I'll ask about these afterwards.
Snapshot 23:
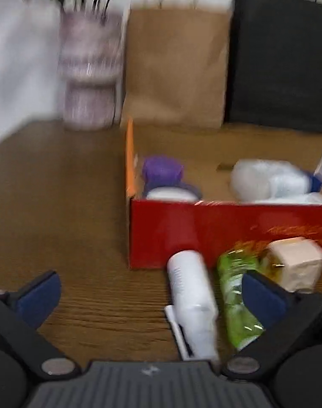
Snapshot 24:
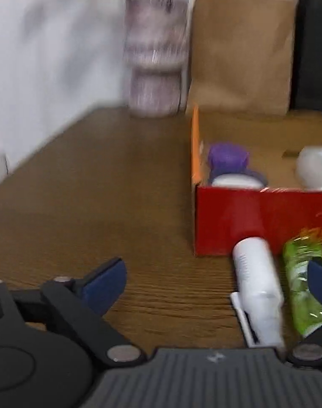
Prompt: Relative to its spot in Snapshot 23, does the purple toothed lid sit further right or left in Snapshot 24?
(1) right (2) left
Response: 1

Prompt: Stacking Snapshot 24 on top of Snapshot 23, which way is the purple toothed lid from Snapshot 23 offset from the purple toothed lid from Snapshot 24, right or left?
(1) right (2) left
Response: 2

